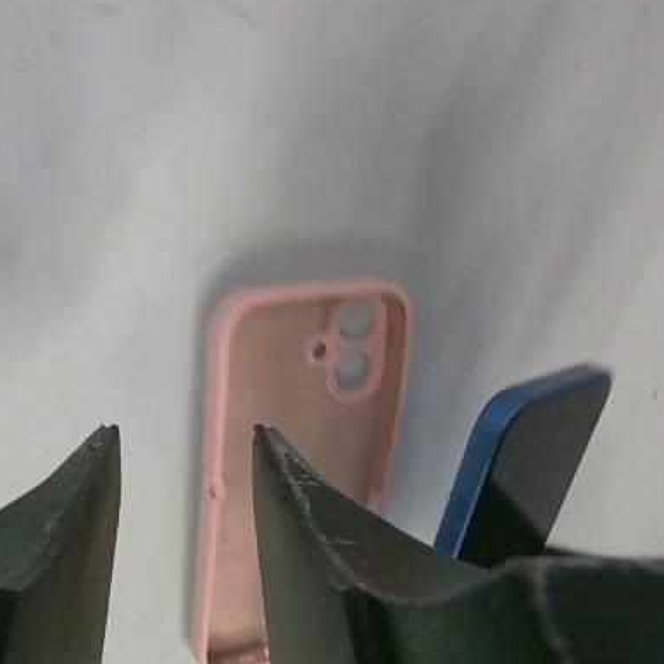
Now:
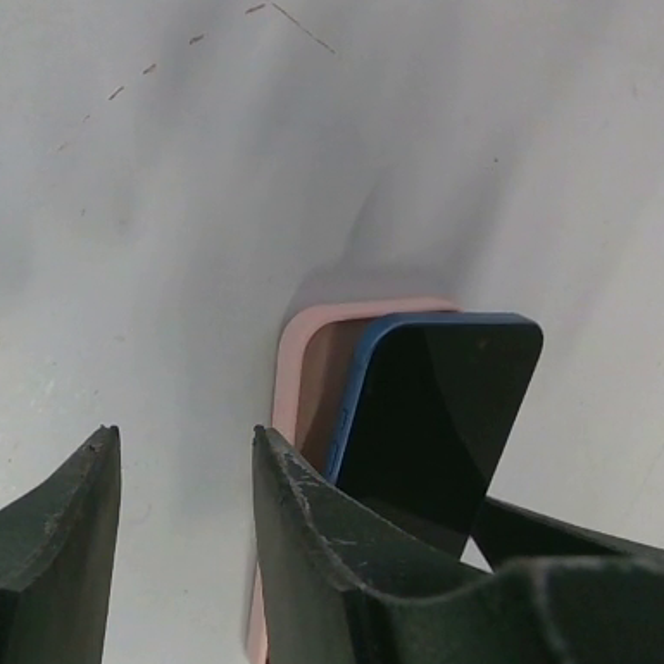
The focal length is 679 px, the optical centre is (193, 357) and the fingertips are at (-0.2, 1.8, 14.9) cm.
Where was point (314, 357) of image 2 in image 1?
[240, 343]
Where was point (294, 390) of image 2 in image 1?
[223, 377]
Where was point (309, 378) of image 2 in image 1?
[236, 364]
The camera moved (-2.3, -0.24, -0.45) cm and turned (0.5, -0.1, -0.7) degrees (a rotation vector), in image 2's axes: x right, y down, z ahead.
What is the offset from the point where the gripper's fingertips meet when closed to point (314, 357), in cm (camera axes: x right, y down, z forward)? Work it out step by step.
Same point in image 1: (240, 343)
Lens distortion: small
With the camera's turn undone = (240, 343) rotated by (-0.5, 0.1, 0.7) degrees = (241, 350)
Disparity in x = 241 − 314 = -73 px
Pixels from centre = 241 − 193 = 48 px
Depth = (focal length × move right − pixels from centre × move ahead) ÷ disparity = (679 × (-2.3) − 48 × (-0.45)) ÷ (-73) = (-1561.7 − (-21.6)) ÷ (-73) = -1540.1 ÷ (-73) = 21.1 cm
Right of the camera = (x − centre x) × depth ÷ focal length = (314 − 193) × 21.1 ÷ 679 = 3.8 cm
Down from the camera = (y − centre y) × depth ÷ focal length = (357 − 357) × 21.1 ÷ 679 = 0.0 cm
From the fingertips = (right, down, depth) − fingertips = (3.8, 0.0, 21.1) − (-0.2, 1.8, 14.9) = (4.0, -1.8, 6.2) cm
If I closed now, would that point be between the fingertips? no
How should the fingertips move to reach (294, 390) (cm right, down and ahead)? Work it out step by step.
Same point in image 1: (223, 377)
Lens distortion: small
With the camera's turn undone = (223, 377) rotated by (-0.5, 0.1, 0.7) degrees = (224, 383)
Disparity in x = 224 − 294 = -70 px
Pixels from centre = 224 − 193 = 31 px
Depth = (focal length × move right − pixels from centre × move ahead) ÷ disparity = (679 × (-2.3) − 31 × (-0.45)) ÷ (-70) = (-1561.7 − (-13.95)) ÷ (-70) = -1547.75 ÷ (-70) = 22.1 cm
Right of the camera = (x − centre x) × depth ÷ focal length = (294 − 193) × 22.1 ÷ 679 = 3.3 cm
Down from the camera = (y − centre y) × depth ÷ focal length = (390 − 357) × 22.1 ÷ 679 = 1.1 cm
From the fingertips = (right, down, depth) − fingertips = (3.3, 1.1, 22.1) − (-0.2, 1.8, 14.9) = (3.5, -0.7, 7.2) cm
If I closed now, would that point be between the fingertips? no
